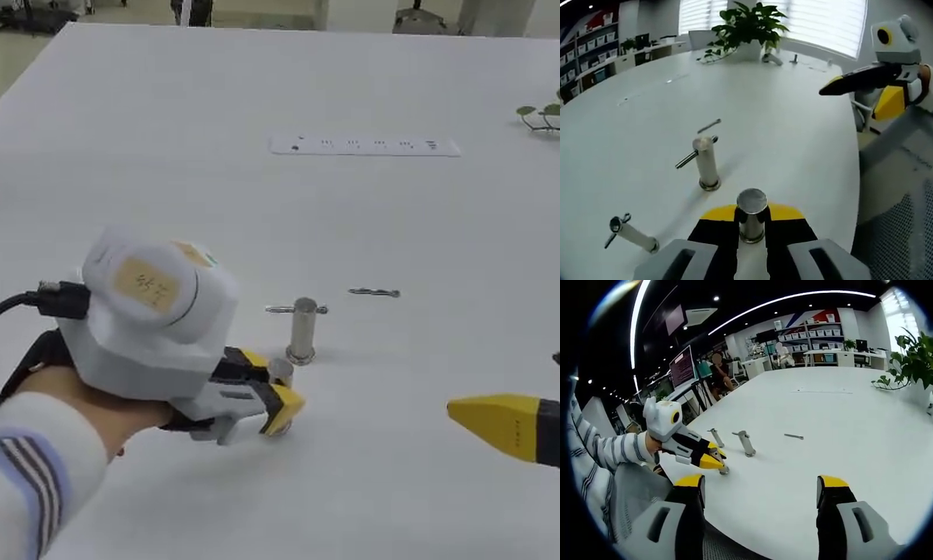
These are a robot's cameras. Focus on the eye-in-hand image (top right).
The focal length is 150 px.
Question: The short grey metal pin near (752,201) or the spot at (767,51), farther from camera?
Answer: The spot at (767,51) is further.

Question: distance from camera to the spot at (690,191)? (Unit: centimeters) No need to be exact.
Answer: It's 17 cm away.

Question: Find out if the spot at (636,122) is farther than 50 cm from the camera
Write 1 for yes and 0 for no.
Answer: 0

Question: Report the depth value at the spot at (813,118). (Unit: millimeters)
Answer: About 322 mm.

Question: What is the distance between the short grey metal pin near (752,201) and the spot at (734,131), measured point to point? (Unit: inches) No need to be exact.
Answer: It's about 7 in.

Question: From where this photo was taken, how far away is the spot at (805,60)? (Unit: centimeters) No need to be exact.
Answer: I'd say 108 cm.

